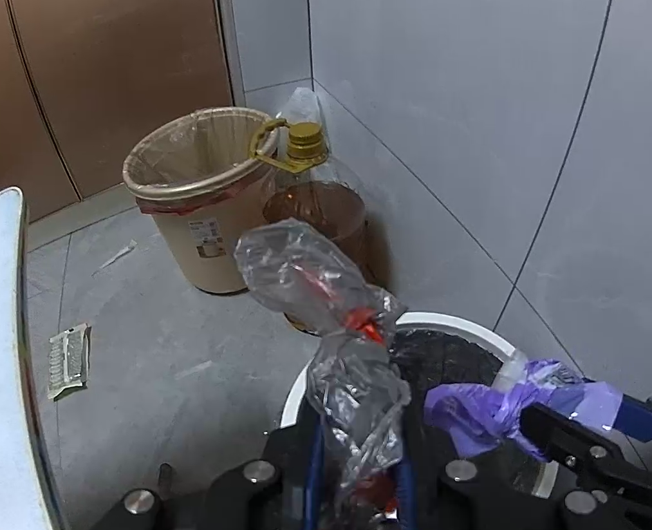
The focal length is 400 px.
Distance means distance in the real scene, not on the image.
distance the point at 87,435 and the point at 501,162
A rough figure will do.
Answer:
74 cm
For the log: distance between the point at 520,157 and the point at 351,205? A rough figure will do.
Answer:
31 cm
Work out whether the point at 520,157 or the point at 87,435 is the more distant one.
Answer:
the point at 87,435
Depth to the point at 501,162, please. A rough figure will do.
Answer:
32 cm
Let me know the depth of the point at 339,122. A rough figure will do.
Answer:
68 cm
